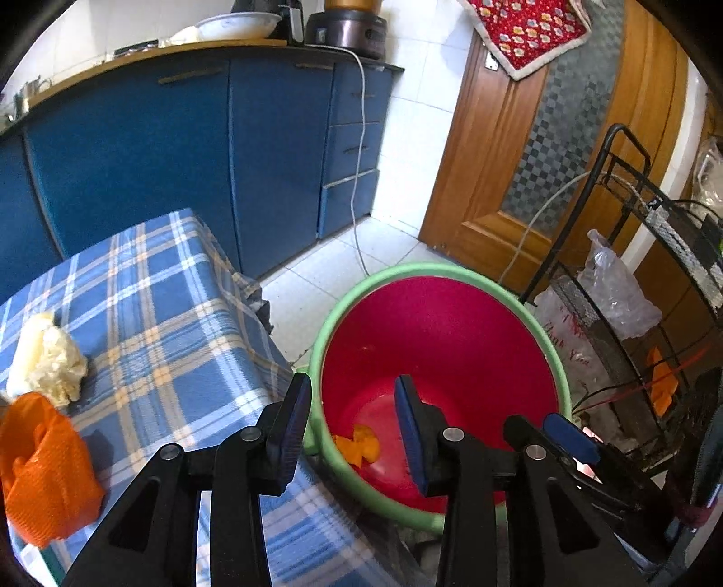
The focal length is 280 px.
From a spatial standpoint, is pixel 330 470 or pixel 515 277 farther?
pixel 515 277

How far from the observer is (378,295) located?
27.2 cm

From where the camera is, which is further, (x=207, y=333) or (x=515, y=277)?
(x=515, y=277)

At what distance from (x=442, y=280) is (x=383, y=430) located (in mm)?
255

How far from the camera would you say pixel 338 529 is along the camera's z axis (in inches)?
4.33

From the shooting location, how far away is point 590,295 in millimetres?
319

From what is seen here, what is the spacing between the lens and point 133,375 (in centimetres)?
14.5

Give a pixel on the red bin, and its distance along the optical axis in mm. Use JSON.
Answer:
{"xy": [549, 361], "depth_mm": 228}

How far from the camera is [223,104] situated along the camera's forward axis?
0.455 metres

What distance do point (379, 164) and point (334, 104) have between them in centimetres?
48.5

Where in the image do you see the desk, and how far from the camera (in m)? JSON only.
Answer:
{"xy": [172, 316], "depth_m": 0.183}

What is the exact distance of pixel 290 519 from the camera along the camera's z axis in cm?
11.1

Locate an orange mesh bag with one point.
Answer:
(43, 470)

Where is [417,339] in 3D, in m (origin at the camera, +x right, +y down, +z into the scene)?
(0.079, 0.040, 0.350)

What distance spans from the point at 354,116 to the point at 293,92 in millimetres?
331

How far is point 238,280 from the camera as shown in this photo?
39.6 centimetres

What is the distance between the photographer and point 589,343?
1.210ft

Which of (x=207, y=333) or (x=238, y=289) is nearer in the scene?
(x=207, y=333)

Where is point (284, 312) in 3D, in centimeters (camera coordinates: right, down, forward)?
(-23.8, 1.2, 91.9)

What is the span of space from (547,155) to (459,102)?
379mm
